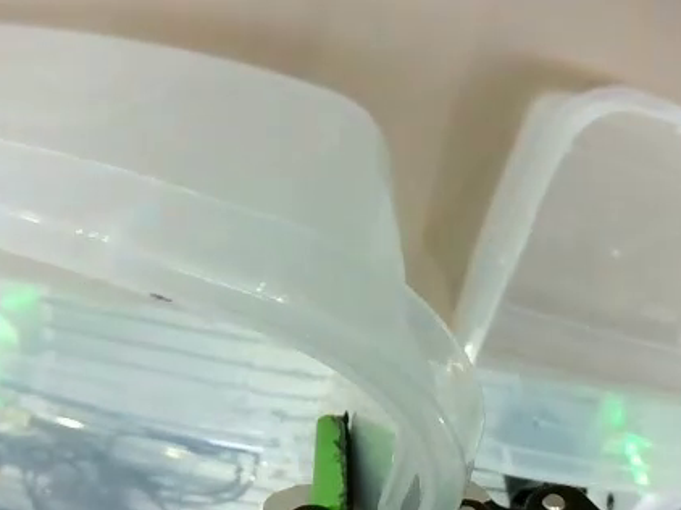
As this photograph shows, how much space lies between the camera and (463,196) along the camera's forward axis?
0.333 metres

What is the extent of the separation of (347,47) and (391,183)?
0.080 m

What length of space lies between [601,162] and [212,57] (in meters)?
0.226

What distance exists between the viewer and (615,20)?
0.925ft

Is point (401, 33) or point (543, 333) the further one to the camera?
point (543, 333)

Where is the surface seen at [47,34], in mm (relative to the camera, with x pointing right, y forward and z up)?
(-163, 287, 128)

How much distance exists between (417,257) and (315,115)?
0.106 metres

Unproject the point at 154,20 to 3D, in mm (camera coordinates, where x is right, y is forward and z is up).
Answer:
(-100, 290, 129)

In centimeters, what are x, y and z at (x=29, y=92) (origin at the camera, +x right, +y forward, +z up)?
(-17.2, 28.8, 9.4)

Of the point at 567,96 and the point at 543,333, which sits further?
the point at 543,333

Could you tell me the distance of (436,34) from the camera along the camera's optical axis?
0.960 feet

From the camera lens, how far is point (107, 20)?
289mm

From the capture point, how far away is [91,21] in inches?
11.36

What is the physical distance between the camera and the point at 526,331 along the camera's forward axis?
0.371 metres

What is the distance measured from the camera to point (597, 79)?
299 millimetres

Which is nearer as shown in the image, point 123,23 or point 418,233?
point 123,23

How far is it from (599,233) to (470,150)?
99 millimetres

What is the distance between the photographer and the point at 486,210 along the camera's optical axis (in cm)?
33.6

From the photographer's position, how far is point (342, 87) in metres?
0.306

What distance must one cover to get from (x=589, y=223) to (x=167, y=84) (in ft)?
0.839

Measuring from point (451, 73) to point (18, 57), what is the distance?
0.783ft
